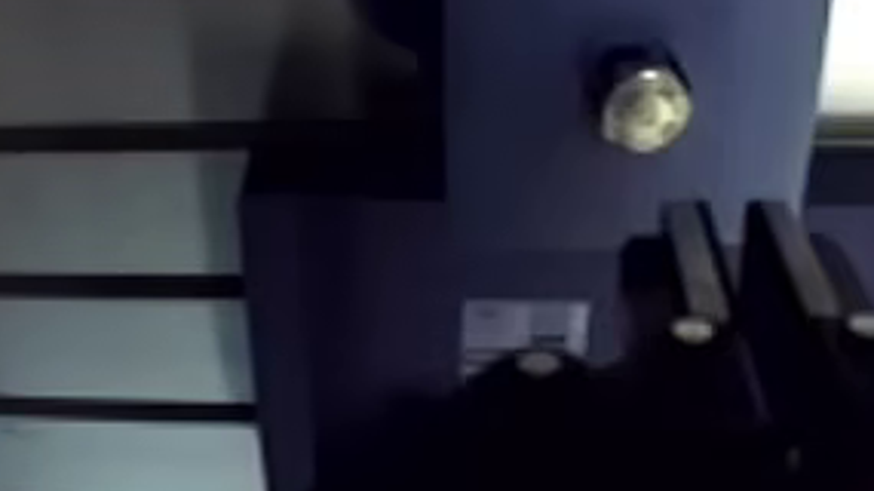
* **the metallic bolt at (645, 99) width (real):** 0.7 inches
